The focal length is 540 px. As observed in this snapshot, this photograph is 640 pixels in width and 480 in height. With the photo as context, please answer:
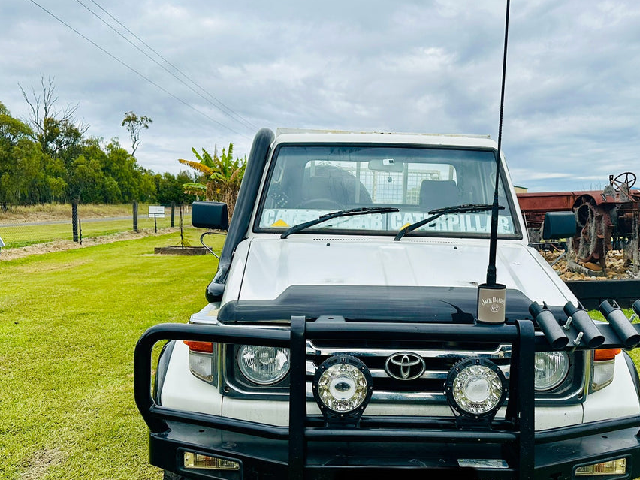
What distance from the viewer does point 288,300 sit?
209 cm

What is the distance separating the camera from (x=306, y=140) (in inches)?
139

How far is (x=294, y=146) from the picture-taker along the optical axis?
3.50m

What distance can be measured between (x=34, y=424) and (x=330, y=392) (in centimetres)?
315

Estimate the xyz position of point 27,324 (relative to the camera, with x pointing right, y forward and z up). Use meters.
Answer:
(-3.65, 7.10, -1.07)

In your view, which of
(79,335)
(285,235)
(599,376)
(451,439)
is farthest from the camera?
(79,335)

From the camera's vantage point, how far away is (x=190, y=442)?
6.45 feet

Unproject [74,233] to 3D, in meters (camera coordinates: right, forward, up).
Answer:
(-8.16, 18.91, 0.21)

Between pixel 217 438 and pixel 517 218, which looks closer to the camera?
pixel 217 438

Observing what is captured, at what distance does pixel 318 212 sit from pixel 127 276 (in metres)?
9.39

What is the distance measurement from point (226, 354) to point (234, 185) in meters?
18.3

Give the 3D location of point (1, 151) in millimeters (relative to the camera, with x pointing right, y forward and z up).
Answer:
(-25768, 46561, 7152)

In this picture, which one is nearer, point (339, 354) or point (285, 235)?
point (339, 354)

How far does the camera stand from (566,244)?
12077mm

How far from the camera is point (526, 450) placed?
1718 mm

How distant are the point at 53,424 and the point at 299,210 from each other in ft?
8.03

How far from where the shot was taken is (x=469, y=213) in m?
3.12

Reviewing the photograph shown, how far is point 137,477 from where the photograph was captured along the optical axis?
3243 millimetres

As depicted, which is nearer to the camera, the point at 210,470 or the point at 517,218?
the point at 210,470

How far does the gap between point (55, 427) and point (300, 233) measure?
7.86ft

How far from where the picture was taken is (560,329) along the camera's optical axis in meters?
1.76

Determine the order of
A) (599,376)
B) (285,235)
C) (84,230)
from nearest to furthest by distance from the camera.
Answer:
1. (599,376)
2. (285,235)
3. (84,230)

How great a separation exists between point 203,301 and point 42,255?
8433 millimetres
